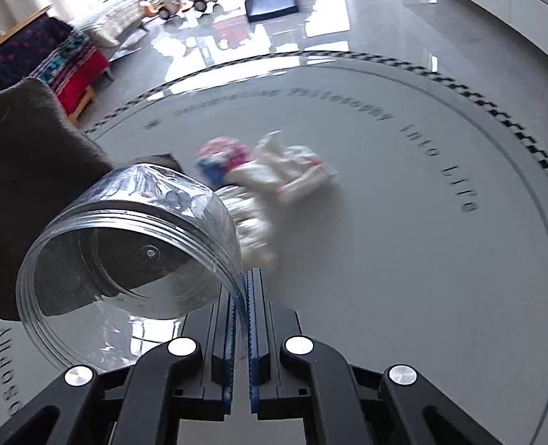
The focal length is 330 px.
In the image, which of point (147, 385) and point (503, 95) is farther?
point (503, 95)

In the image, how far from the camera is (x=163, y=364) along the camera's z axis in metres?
0.07

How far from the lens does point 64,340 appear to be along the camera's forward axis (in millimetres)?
122

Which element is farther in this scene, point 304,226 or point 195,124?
point 195,124

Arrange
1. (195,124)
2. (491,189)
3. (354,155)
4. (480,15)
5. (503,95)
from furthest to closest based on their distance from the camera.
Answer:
1. (480,15)
2. (503,95)
3. (195,124)
4. (354,155)
5. (491,189)

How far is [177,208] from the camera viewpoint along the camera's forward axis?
11.3cm

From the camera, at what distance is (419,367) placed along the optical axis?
0.20 metres

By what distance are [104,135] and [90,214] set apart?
0.48 metres

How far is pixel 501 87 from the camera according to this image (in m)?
0.98

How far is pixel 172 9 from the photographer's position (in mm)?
2331

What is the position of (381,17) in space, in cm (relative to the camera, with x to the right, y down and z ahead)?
(61.8, -109.7, 151.0)

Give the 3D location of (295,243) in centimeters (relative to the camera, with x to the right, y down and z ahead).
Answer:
(1.9, 1.8, 29.0)

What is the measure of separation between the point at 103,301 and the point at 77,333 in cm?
2.2

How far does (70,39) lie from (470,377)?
201.5 centimetres

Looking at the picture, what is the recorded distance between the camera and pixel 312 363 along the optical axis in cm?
7.5

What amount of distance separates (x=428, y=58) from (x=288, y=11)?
3.363 ft

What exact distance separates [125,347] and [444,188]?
28.6cm

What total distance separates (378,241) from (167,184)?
0.646 feet

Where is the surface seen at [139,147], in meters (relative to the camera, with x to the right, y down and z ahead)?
(-0.193, -0.107, 0.443)

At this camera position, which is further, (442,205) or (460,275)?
(442,205)

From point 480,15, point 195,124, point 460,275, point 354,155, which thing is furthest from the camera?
point 480,15

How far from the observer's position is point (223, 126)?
420 millimetres

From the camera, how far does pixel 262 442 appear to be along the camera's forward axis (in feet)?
0.64
